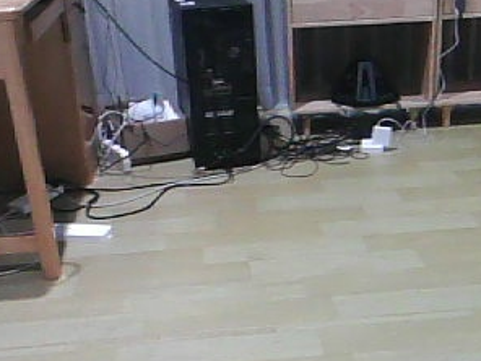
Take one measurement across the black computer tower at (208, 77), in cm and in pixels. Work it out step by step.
True size ≈ 27.1 cm
Endpoints: (179, 79), (256, 74)
Size in the image = √((256 − 179)² + (79 − 74)²) = 77 px
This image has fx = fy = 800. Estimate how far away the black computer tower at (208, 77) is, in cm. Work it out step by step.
Depth = focal length × true size ÷ size in the image = 800 × 27.1 ÷ 77 = 281.6 cm
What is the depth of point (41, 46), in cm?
268.3
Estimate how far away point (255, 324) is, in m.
1.97
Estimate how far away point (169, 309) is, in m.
2.05
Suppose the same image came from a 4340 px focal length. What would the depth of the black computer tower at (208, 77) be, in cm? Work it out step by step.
Depth = focal length × true size ÷ size in the image = 4340 × 27.1 ÷ 77 = 1527.5 cm
